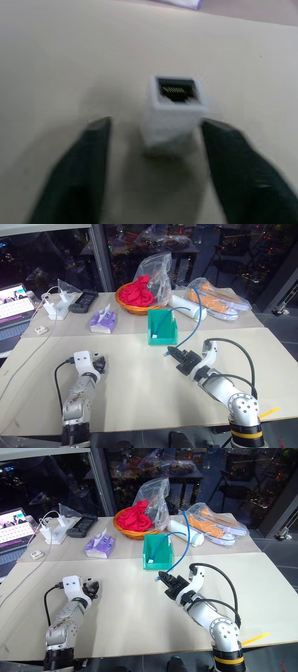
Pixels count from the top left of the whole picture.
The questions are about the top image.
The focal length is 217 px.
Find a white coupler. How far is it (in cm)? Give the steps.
Pixel: (174, 113)
Edge pixels: (164, 155), (183, 77)
Span in pixels = √((183 − 164)² + (155 − 77)²) = 80 px
Actual span ≈ 3.5 cm
Distance from the camera = focal length × actual span / span in pixels = 217 × 3.5 / 80 = 9.5 cm
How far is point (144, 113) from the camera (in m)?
0.098
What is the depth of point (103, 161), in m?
0.084
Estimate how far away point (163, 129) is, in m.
0.092
